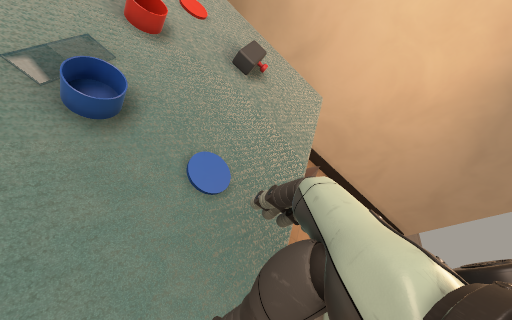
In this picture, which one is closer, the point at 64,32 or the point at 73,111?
the point at 73,111

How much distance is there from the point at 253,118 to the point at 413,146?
1.64 meters

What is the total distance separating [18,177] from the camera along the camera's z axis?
0.26 meters

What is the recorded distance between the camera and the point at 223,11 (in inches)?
30.81

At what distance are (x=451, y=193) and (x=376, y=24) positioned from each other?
1.51m

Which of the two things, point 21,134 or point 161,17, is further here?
point 161,17

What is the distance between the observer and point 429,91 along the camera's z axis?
4.700 feet

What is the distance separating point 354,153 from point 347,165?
146mm

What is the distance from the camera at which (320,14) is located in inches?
53.73

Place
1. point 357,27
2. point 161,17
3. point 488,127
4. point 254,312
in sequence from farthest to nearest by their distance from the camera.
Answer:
point 488,127 > point 357,27 > point 161,17 > point 254,312

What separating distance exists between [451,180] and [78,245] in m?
2.32

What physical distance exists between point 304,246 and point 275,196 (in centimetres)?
7.6

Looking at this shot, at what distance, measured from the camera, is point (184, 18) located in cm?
61.6

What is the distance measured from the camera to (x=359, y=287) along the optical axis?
0.07m

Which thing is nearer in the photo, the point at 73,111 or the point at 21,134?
the point at 21,134

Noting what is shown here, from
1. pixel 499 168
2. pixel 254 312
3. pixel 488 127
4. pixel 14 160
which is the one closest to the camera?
pixel 254 312

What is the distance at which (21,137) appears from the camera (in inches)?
10.86

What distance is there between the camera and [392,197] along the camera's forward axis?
80.84 inches

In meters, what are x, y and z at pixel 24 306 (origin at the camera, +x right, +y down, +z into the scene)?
(-0.225, 0.143, 0.215)

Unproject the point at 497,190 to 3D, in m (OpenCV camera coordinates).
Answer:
(1.853, 0.234, 1.694)

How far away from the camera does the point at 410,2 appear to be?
3.946ft

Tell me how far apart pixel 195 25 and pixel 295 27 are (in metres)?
1.05

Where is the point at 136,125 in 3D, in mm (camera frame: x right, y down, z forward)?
(-204, -59, 376)
